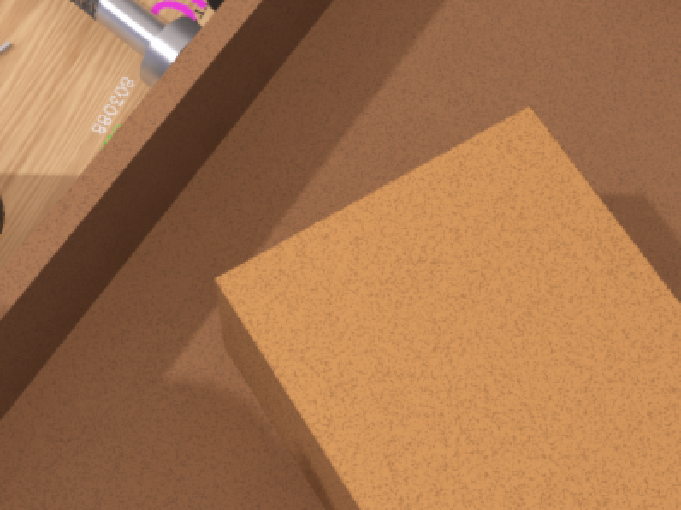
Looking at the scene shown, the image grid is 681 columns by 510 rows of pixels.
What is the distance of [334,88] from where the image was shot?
648mm

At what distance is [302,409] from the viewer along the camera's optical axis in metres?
0.499

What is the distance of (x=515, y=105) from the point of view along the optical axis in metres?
0.647

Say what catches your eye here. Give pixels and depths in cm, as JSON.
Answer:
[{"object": "box", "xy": [526, 430], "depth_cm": 49.9}, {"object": "bolt", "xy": [106, 2], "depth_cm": 63.3}]

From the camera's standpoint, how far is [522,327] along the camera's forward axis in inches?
20.29

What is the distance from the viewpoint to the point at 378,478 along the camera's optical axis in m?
0.490

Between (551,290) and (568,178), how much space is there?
0.163 feet

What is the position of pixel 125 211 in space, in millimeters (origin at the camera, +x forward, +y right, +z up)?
(573, -92, 19)

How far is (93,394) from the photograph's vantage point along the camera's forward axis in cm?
58.2

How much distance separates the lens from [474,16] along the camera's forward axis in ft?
2.188

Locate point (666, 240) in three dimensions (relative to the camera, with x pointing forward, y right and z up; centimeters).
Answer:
(62.1, 15.1, 0.7)

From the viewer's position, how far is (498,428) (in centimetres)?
49.9
